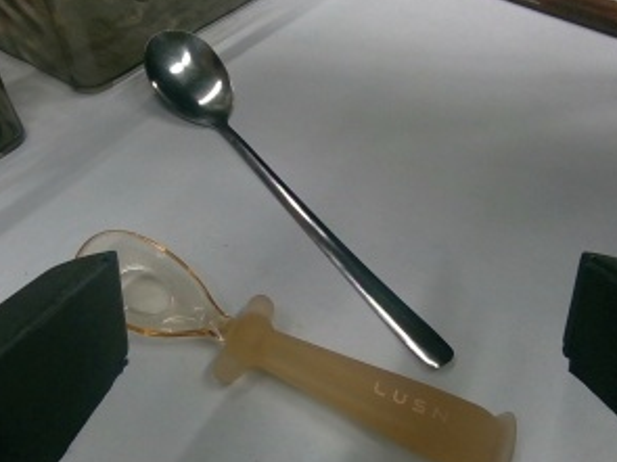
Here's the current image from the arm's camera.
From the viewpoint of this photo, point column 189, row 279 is 6 in away.
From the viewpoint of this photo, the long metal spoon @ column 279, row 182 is 7 in away.
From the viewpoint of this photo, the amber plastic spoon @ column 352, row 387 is 5 in away.
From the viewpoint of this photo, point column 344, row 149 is 8 in away.
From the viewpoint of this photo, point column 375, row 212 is 7 in away.
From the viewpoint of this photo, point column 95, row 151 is 7 in away.
